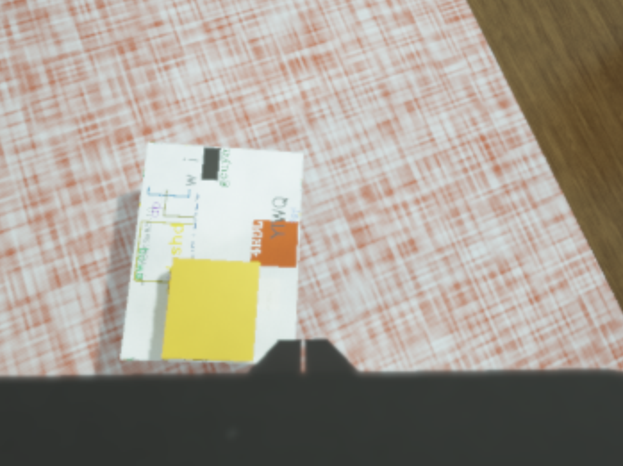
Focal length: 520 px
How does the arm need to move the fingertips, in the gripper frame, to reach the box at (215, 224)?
Left: 0.043 metres, then up: 0.004 metres, then forward: 0.131 metres.
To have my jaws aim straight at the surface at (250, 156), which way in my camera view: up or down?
Up.
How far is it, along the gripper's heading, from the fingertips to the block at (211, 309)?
0.090 metres.
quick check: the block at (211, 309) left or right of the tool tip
Left.
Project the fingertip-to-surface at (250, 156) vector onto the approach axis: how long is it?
0.146 metres.
